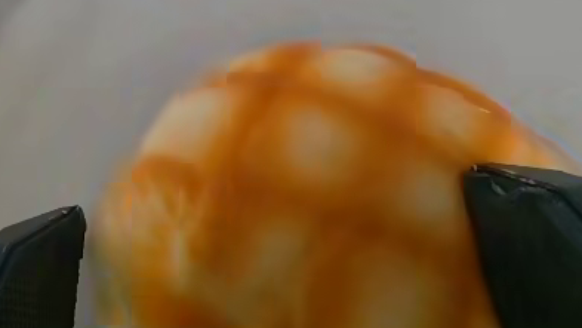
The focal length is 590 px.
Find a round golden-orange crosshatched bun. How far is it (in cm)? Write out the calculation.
Pixel: (323, 263)
Edges: (101, 279), (482, 279)
Size in the image = 482 - 101 = 381 px
Physical size ≈ 5.8 cm
Distance from the camera = focal length * physical size / size in the image = 590 * 5.8 / 381 = 9.0 cm
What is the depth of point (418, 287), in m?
0.083
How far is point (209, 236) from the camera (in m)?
0.083
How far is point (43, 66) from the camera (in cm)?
15.0
